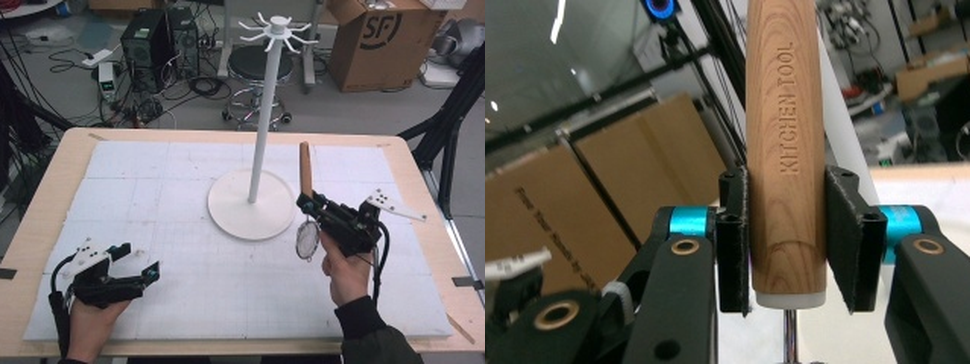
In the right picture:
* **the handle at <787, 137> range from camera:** 9.3 cm
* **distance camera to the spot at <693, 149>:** 213.3 cm
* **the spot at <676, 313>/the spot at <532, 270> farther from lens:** The spot at <532, 270>
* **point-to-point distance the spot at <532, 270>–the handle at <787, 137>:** 37.9 cm
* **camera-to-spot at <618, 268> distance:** 188.5 cm
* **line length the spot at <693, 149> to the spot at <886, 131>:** 128.4 cm
